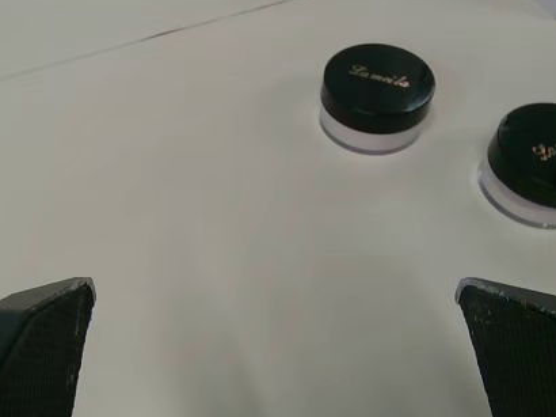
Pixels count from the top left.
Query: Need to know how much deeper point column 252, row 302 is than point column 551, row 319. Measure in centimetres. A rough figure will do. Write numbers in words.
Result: fourteen centimetres
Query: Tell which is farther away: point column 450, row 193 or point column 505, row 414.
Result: point column 450, row 193
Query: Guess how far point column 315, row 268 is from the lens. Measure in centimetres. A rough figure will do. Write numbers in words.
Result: twenty-three centimetres
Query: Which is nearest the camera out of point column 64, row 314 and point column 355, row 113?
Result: point column 64, row 314
